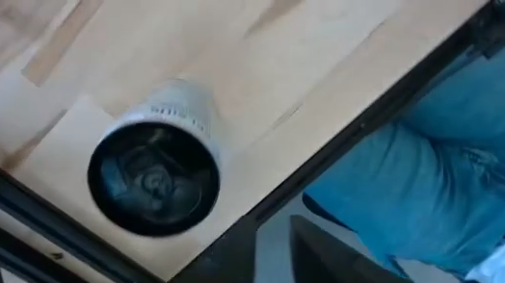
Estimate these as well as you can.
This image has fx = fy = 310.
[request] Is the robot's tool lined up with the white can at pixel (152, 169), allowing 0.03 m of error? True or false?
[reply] False
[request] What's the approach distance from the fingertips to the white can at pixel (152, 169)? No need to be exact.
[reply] 0.03 m
